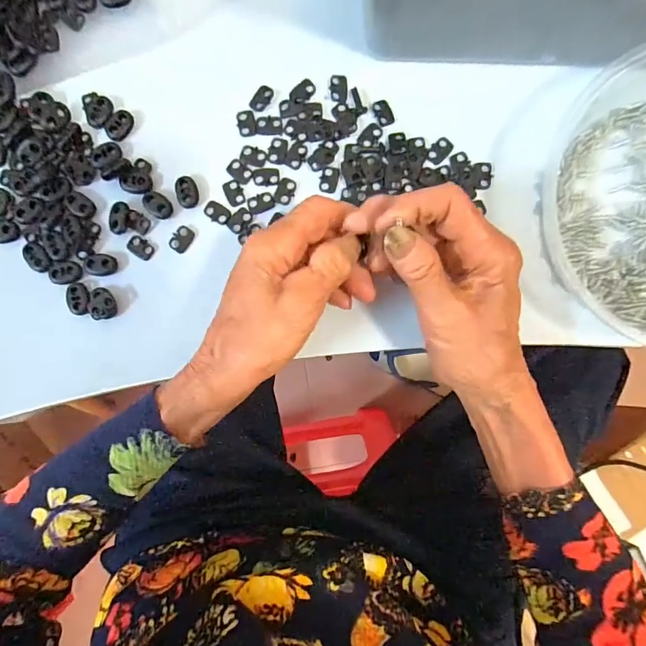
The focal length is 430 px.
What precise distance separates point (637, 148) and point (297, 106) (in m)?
0.232

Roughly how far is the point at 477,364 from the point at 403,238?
8.0 centimetres

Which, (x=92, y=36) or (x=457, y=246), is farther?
(x=92, y=36)

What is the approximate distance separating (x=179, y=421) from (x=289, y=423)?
0.765 m

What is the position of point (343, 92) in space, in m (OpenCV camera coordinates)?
(0.013, -0.158, 0.319)

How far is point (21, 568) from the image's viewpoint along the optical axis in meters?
0.227

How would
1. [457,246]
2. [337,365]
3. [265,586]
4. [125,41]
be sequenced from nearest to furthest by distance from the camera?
[457,246]
[265,586]
[125,41]
[337,365]

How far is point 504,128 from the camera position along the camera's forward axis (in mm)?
315

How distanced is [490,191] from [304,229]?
0.146 m

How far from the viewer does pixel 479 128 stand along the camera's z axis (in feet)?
1.040

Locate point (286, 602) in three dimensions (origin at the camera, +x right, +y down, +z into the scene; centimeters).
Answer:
(-2.7, 20.1, 28.4)

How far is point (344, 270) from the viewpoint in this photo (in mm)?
237

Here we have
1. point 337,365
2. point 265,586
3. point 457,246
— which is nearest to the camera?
point 457,246

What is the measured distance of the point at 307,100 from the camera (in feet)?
1.043

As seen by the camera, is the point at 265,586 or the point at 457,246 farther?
the point at 265,586

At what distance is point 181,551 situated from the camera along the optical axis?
35.4 cm

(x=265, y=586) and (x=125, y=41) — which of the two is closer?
(x=265, y=586)

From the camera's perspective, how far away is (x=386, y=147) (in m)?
0.313

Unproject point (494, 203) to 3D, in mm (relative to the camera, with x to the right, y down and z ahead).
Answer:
(117, -80, 309)

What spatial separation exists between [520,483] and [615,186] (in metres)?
0.210

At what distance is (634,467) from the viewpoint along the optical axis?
536mm

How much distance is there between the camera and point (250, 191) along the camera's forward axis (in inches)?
12.18

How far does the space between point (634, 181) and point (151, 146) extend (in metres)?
0.331
